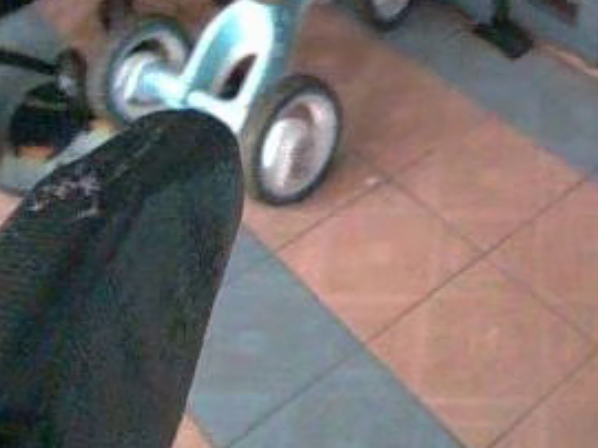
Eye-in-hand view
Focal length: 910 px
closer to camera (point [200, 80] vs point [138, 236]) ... point [138, 236]
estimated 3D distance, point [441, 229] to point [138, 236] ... 1.062 metres
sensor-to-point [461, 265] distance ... 1.082 metres
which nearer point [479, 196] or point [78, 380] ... point [78, 380]
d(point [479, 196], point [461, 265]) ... 0.110 metres
